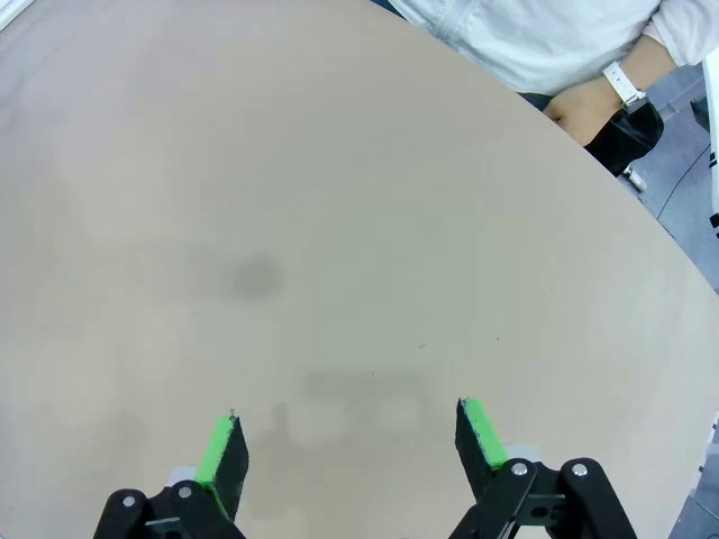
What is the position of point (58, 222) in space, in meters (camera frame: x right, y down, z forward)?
(-0.243, -0.049, 0.275)

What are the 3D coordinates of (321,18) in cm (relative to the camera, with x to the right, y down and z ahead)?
(-2.7, -22.3, 29.6)

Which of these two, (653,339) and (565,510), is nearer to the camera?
(565,510)

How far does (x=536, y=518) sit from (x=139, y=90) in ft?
1.251

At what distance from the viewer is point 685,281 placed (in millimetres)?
255

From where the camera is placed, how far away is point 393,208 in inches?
10.55

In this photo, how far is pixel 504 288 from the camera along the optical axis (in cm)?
25.8

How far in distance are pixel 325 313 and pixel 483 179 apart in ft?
0.468

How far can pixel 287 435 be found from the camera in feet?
0.809

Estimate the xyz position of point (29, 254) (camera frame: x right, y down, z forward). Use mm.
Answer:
(-276, -24, 272)

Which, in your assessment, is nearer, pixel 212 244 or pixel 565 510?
pixel 565 510

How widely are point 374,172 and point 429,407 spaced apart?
0.522ft

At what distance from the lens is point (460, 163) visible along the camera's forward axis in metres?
0.272

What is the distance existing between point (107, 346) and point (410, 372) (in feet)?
0.704

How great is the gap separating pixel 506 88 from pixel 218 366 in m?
0.295

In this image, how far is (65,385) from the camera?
0.834ft

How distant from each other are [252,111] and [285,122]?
0.029m

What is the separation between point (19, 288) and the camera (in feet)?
0.877

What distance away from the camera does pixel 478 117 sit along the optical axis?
0.911ft

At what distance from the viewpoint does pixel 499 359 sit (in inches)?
9.86

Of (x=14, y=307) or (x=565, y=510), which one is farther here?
(x=14, y=307)
